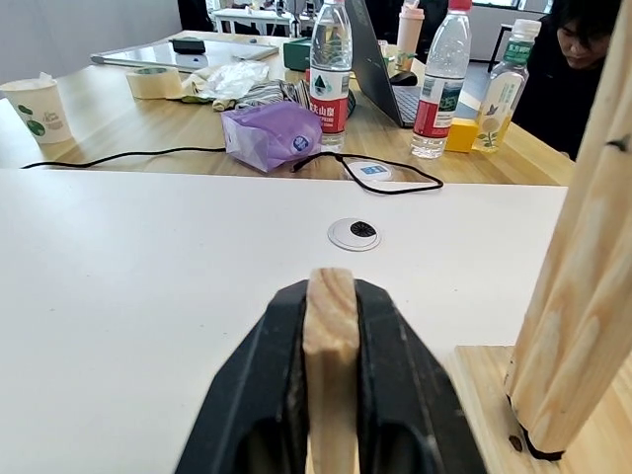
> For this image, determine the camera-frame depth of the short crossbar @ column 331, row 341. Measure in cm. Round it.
Approx. 7 cm
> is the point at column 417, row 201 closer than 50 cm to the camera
Yes
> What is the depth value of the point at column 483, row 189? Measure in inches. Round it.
Approx. 16 in
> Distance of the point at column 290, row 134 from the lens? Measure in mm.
Approx. 452 mm
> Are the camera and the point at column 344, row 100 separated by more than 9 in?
Yes
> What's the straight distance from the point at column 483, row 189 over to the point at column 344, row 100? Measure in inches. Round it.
Approx. 10 in
